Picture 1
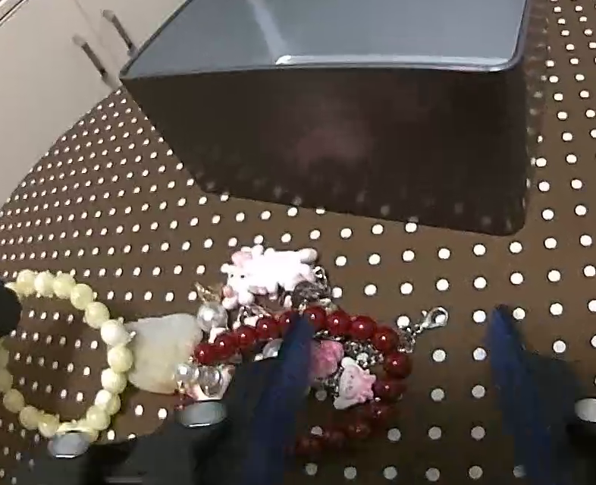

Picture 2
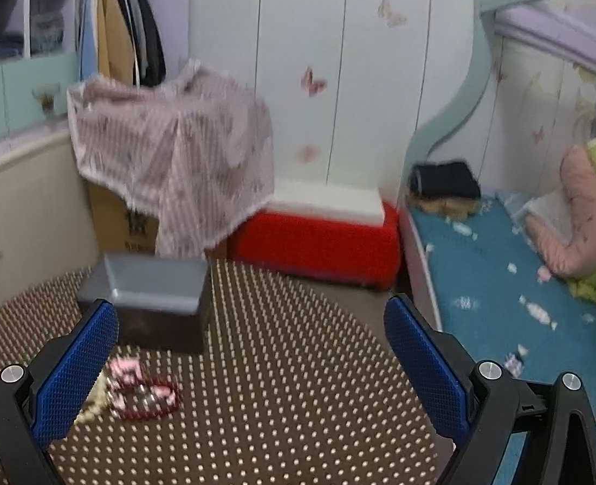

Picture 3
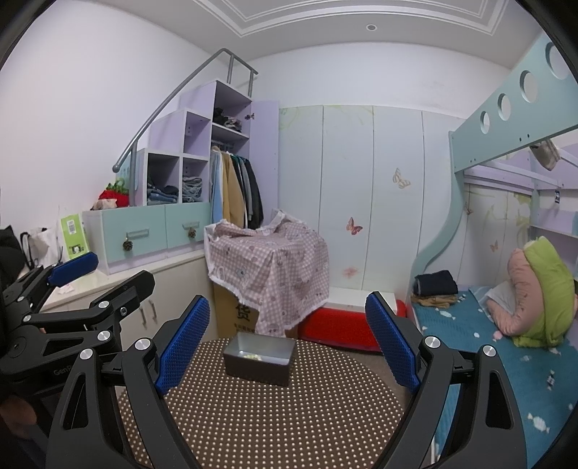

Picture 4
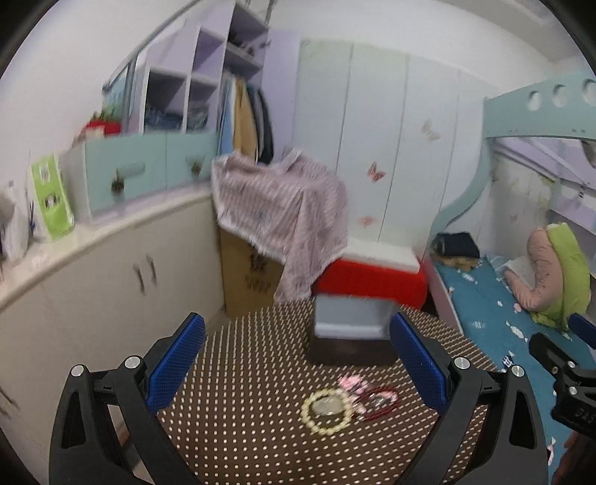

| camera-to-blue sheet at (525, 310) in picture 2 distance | 34.4 inches |
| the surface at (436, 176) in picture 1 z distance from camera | 5.2 inches |
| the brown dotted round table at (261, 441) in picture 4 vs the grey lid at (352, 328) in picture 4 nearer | the brown dotted round table |
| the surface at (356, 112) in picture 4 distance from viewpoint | 52.7 inches |
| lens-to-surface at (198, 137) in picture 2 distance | 37.7 inches |
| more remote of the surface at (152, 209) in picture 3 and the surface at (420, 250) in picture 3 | the surface at (420, 250) in picture 3 |
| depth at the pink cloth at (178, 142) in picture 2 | 34.5 inches |
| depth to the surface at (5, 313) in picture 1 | 6.1 inches |
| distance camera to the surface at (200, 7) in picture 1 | 7.4 inches |
